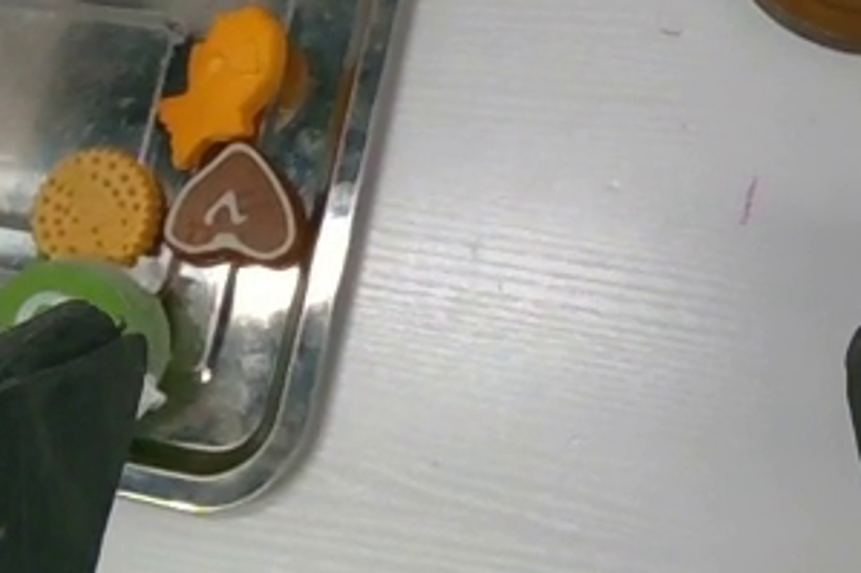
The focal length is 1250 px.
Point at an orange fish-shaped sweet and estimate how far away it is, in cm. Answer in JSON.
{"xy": [243, 50], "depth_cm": 44.3}
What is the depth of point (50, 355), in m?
0.124
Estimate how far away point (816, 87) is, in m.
0.429
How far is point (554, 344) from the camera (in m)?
0.420
